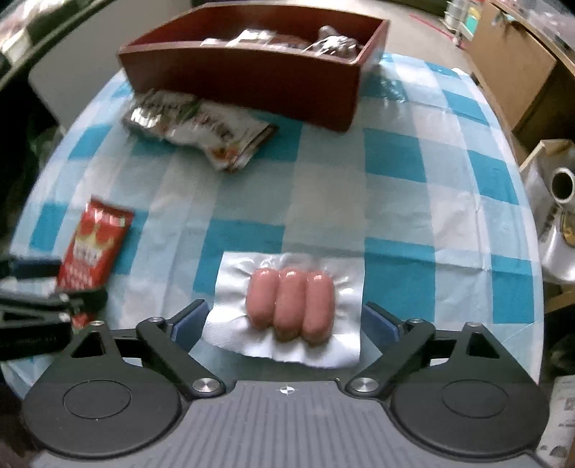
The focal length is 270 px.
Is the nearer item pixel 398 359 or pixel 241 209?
pixel 398 359

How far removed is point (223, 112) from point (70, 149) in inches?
8.32

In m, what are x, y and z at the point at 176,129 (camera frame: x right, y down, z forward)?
(-0.097, -0.101, 0.206)

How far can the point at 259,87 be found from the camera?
207 millimetres

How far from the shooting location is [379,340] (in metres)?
0.104

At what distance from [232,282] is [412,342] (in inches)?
3.80

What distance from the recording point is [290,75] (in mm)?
185

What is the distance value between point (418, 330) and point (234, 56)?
232mm

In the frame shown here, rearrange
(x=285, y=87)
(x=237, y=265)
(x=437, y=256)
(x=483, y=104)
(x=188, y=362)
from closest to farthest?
(x=188, y=362) → (x=237, y=265) → (x=437, y=256) → (x=285, y=87) → (x=483, y=104)

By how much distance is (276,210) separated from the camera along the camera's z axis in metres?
0.190

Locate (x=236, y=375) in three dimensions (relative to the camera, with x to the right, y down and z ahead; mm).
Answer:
(-31, 80, 149)

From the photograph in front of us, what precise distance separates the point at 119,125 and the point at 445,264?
34.9 cm

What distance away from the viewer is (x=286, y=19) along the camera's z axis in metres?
0.270

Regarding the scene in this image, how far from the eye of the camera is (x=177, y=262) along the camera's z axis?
177 mm

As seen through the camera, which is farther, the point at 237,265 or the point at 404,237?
the point at 404,237

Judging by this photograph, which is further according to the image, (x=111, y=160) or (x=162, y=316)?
(x=111, y=160)

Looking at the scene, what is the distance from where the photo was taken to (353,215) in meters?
0.187

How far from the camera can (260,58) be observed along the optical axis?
7.04 inches

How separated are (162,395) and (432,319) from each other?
0.166 meters

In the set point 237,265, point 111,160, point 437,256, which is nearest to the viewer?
point 237,265

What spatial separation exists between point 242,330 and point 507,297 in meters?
0.198

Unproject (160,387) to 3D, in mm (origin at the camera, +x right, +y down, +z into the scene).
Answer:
(-30, 33, 52)

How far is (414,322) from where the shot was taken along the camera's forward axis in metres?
0.089
